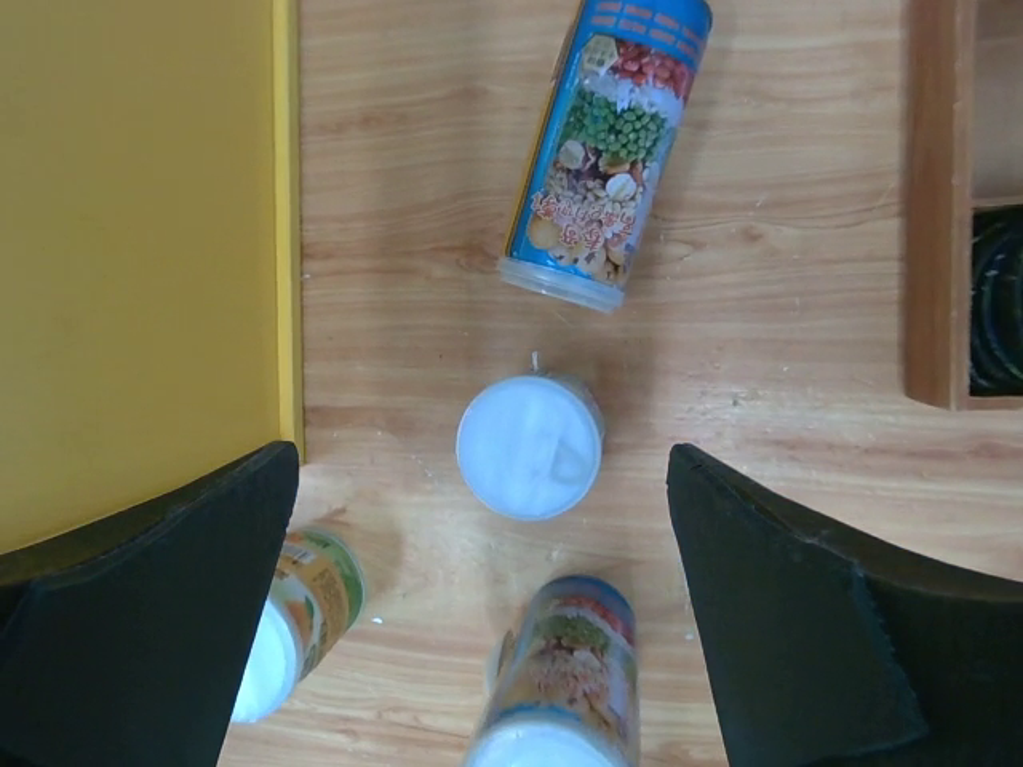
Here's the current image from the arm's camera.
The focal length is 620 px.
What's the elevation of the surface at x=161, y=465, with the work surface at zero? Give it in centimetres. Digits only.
11.5

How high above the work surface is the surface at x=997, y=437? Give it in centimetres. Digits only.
0.0

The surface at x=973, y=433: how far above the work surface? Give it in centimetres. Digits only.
0.0

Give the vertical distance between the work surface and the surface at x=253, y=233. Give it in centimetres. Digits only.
3.6

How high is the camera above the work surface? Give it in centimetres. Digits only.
35.2

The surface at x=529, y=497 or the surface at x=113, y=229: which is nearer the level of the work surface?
surface at x=529, y=497

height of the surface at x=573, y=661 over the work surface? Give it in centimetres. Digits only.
9.7

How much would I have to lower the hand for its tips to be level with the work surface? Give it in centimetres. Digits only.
21.0

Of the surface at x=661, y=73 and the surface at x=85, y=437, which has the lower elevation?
surface at x=661, y=73

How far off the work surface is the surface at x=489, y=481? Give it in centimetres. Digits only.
6.9

